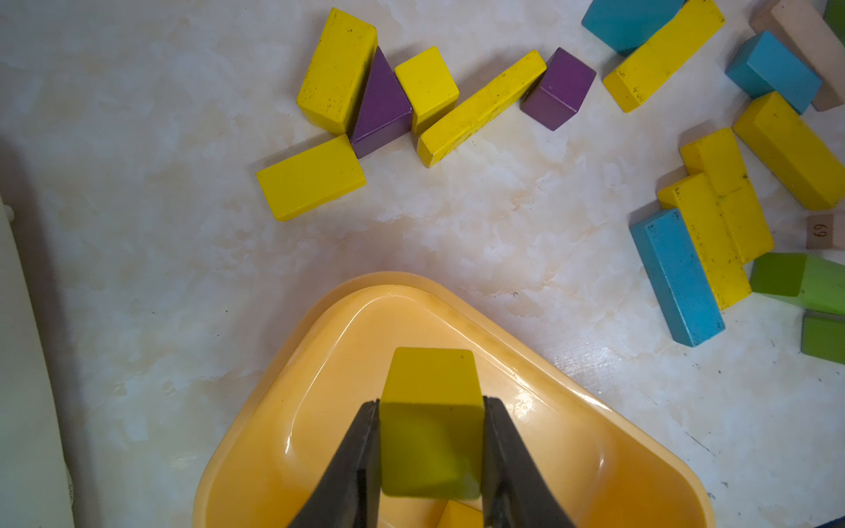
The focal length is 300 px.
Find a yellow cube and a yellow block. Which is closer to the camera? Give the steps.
Yellow cube: at (432, 402), depth: about 8.2 cm
Yellow block: at (632, 83), depth: about 20.4 cm
Depths: 8.2 < 20.4
Closer to the camera: yellow cube
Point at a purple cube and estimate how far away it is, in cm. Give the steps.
Location: (552, 101)
Opposite edges: (540, 79), (581, 104)
Size in pixels = sqrt((581 - 540)^2 + (104 - 79)^2) = 48 px
True size: about 3.0 cm
Depth = focal length * true size / size in pixels = 300 * 3.0 / 48 = 18.8 cm
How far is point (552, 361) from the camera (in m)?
0.214
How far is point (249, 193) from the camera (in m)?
0.192
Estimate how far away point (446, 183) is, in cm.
20.6
